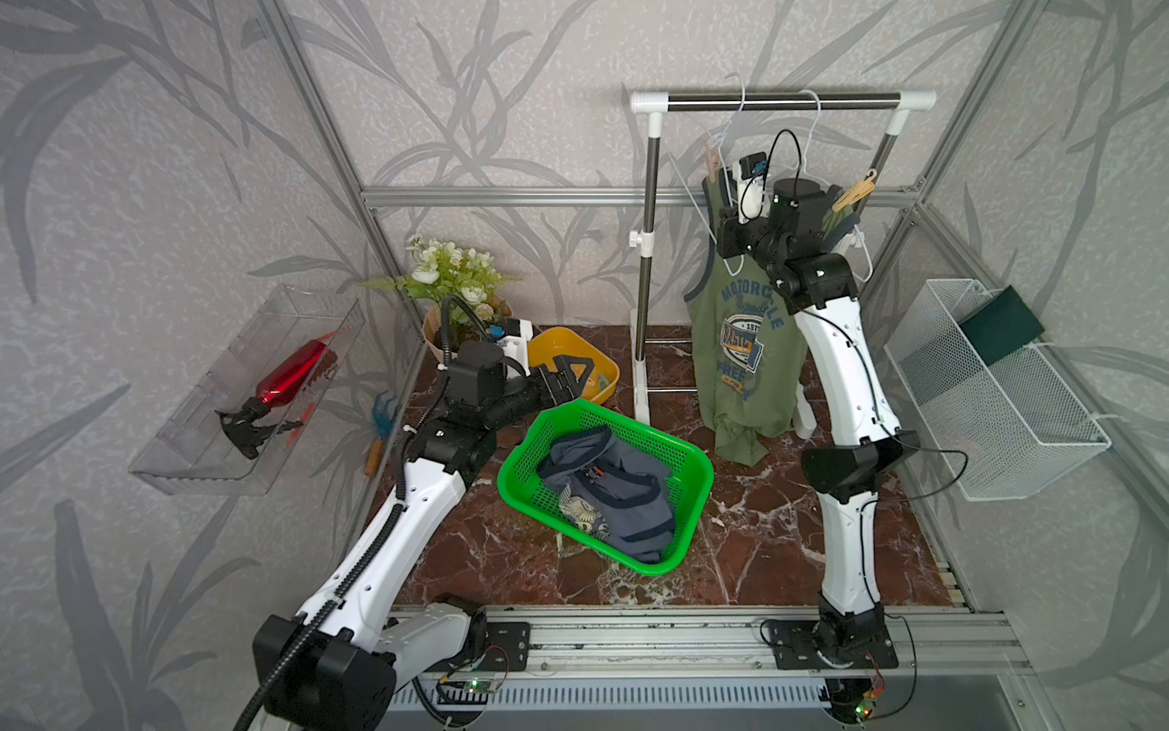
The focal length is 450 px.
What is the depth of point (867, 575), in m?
0.630
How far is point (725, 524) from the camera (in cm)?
88.8
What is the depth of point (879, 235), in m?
1.059
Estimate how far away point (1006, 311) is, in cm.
73.7
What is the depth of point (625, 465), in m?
0.885
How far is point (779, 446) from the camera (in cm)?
100.1
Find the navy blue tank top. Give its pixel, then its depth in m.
(620, 494), 0.814 m
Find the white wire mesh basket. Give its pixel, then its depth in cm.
(1035, 436), 59.1 cm
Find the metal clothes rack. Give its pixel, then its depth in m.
(898, 103), 0.644 m
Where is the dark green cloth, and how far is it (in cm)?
(996, 333), 70.9 cm
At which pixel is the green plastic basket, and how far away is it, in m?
(689, 468), 0.885 m
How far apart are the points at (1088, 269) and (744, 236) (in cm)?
49.4
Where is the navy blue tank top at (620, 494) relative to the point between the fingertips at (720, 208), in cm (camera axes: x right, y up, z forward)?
-17.0, -50.3, 4.7
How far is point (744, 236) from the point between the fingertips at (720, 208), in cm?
12.4
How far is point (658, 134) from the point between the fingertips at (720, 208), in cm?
16.5
